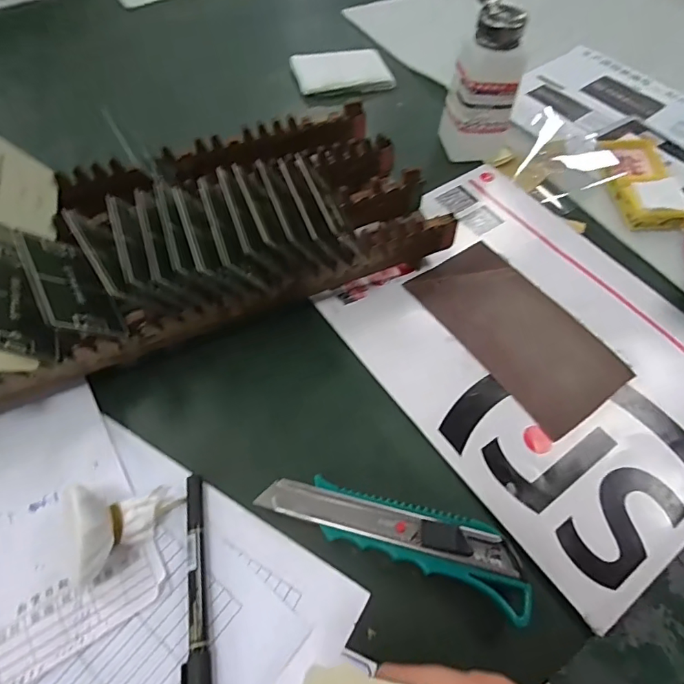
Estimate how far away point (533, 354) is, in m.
0.361
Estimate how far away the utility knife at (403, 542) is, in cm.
28.1
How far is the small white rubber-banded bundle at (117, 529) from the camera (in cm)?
26.4
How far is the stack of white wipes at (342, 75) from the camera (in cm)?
55.6
